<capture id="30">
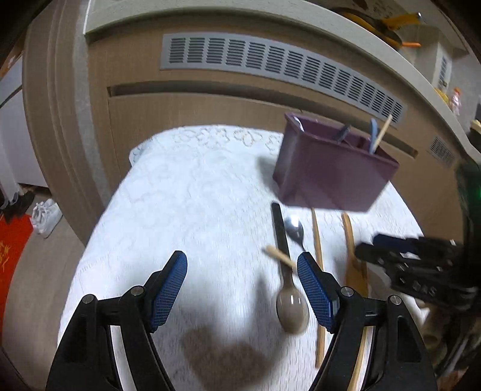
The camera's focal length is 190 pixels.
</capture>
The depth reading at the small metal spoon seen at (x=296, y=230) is twenty-two centimetres.
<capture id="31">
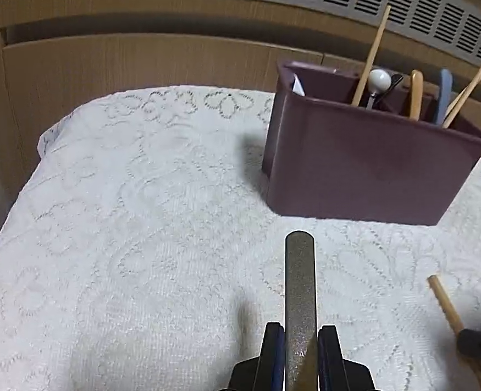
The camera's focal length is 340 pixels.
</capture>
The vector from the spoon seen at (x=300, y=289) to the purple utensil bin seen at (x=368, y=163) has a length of fifteen centimetres.
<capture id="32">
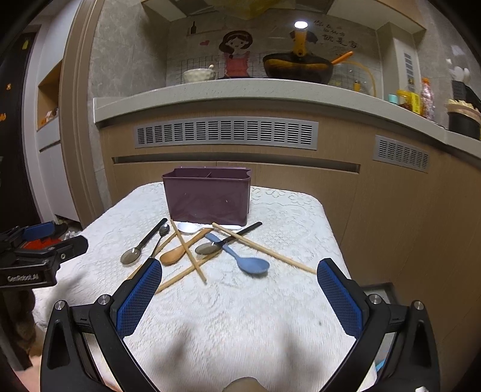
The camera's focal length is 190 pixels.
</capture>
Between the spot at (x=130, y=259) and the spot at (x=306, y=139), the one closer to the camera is the spot at (x=130, y=259).
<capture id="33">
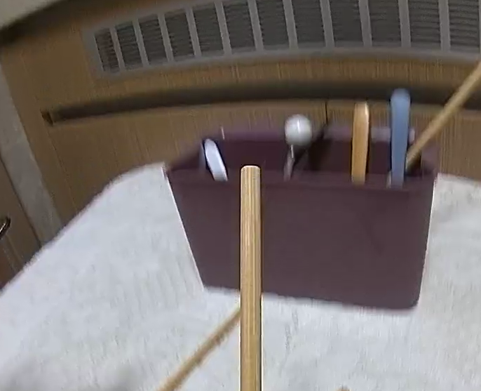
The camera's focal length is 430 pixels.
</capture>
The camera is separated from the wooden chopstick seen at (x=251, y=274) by twelve centimetres.
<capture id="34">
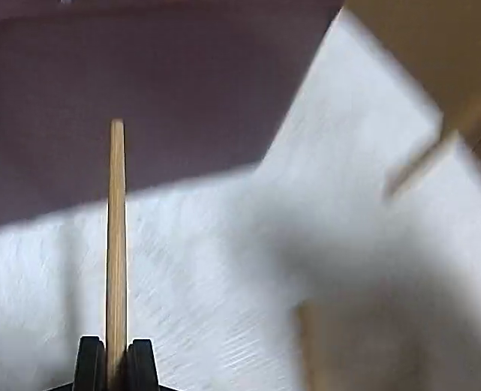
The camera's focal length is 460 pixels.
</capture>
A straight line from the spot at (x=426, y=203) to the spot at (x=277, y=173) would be eleven centimetres long.
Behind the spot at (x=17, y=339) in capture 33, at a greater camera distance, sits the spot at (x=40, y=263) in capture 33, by eleven centimetres.
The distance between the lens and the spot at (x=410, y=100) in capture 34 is thirty-seven centimetres.
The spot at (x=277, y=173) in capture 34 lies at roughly twenty-five centimetres from the camera.
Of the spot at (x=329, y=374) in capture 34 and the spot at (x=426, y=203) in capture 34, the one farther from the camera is the spot at (x=426, y=203) in capture 34.
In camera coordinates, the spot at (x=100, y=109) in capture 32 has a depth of forty-eight centimetres.
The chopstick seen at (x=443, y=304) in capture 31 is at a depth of twenty-two centimetres.
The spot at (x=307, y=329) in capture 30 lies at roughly thirteen centimetres from the camera.
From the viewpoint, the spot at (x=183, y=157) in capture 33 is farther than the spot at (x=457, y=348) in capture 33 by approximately nine centimetres.
